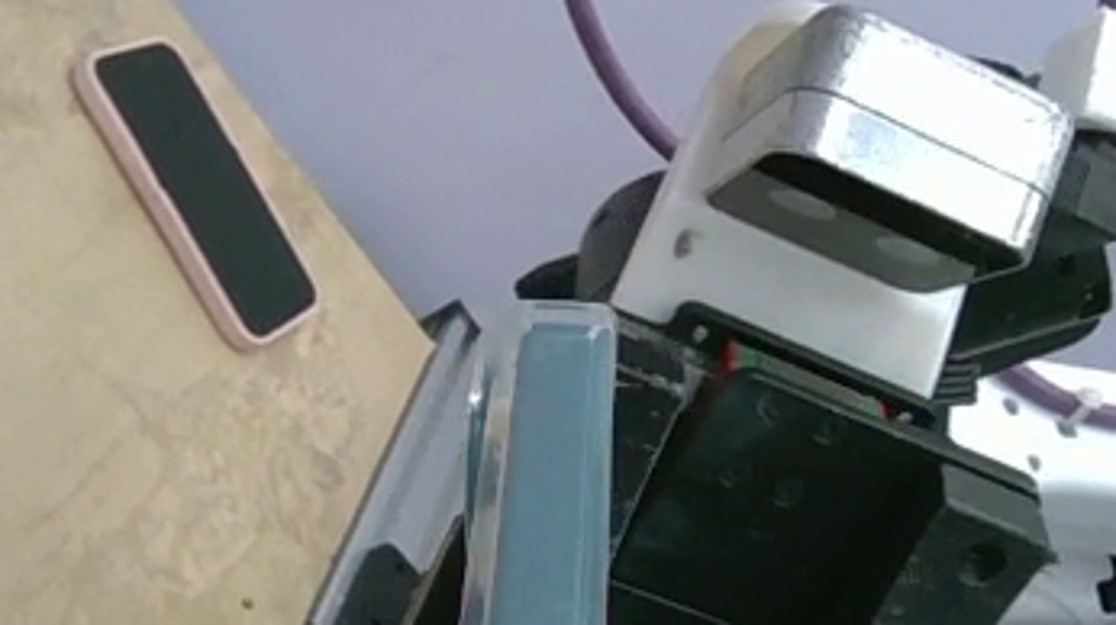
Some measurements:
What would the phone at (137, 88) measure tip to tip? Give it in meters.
0.151 m
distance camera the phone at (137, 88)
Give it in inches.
25.4 in
